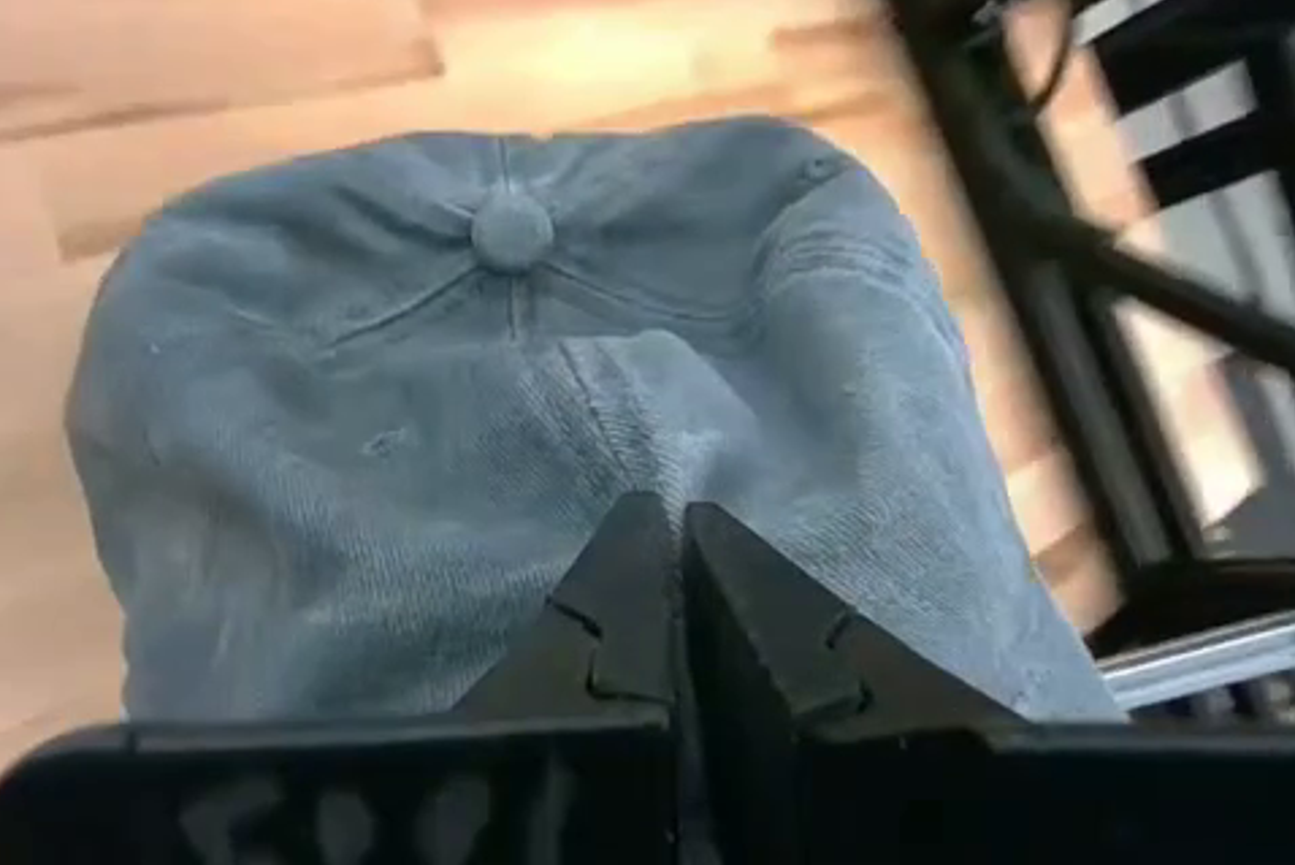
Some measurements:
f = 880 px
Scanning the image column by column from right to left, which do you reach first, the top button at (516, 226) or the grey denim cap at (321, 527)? the top button
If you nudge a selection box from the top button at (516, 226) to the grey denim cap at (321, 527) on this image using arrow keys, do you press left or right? left
